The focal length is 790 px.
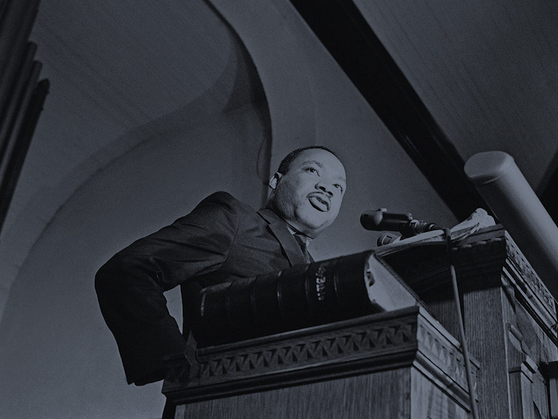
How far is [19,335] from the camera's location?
6060 millimetres

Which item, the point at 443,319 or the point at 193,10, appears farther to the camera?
the point at 193,10

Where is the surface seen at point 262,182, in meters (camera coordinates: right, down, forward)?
(-0.11, -0.18, 5.39)

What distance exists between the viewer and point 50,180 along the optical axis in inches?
260

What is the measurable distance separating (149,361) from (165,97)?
5330mm

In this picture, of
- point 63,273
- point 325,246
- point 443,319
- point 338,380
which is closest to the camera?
point 338,380

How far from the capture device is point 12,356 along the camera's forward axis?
19.6 feet

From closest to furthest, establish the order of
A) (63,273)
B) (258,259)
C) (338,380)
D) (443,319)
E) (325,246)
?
(338,380)
(443,319)
(258,259)
(325,246)
(63,273)

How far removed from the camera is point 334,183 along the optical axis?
1.62 meters

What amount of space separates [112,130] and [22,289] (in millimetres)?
1469

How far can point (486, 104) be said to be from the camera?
20.6 feet

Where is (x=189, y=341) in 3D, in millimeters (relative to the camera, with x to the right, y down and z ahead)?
(-120, 177, 1073)

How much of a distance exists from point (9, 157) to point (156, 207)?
1.12m

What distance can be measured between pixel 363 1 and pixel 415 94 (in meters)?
0.89

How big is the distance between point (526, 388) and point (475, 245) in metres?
0.21

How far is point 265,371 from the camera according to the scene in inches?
37.6

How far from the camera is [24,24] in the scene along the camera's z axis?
223 inches

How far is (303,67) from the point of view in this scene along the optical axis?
5287 millimetres

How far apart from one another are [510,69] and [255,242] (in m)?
5.13

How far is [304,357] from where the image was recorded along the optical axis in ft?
3.10

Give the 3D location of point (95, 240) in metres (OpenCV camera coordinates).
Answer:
(-1.43, 0.24, 6.24)

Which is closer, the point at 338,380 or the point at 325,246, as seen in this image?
the point at 338,380

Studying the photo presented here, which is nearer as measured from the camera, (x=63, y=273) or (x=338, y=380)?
(x=338, y=380)
